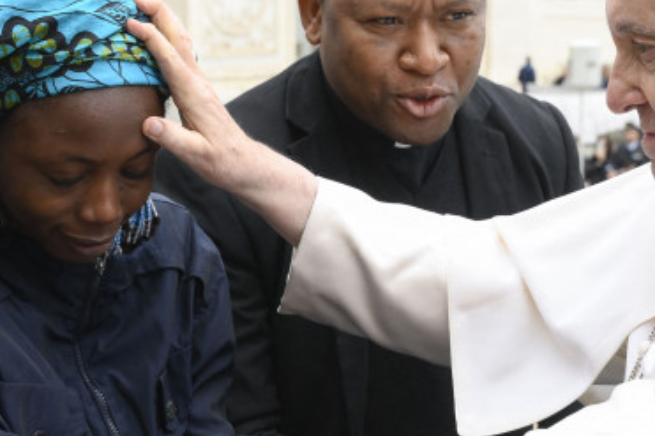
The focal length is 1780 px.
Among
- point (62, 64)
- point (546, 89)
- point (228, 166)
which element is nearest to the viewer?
point (62, 64)

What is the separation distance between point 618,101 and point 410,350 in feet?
2.19

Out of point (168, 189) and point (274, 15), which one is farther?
point (274, 15)

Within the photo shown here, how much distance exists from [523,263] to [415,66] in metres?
0.37

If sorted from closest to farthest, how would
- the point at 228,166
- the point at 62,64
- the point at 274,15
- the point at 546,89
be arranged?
the point at 62,64, the point at 228,166, the point at 274,15, the point at 546,89

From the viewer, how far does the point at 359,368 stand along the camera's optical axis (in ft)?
9.55

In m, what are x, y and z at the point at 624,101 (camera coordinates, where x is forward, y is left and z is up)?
(2.31, -0.39, 0.15)

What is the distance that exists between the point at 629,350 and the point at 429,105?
556mm

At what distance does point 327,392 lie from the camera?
9.60 ft

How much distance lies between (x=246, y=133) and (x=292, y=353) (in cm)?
37

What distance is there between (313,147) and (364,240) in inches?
14.2

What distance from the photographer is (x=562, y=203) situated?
2780 millimetres

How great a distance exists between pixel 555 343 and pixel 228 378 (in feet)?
1.69

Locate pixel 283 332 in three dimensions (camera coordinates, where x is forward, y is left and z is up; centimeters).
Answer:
(293, 7, -19)

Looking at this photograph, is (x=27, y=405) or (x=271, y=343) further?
(x=271, y=343)

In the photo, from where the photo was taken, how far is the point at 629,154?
1417 cm

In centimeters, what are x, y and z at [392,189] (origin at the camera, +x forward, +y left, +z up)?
(310, -11, 5)

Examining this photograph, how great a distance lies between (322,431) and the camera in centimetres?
292

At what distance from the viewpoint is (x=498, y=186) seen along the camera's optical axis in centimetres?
315

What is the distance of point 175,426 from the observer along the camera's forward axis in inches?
96.4

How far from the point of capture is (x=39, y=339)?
231cm

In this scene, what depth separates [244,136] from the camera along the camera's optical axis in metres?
2.64

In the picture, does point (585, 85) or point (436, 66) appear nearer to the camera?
point (436, 66)
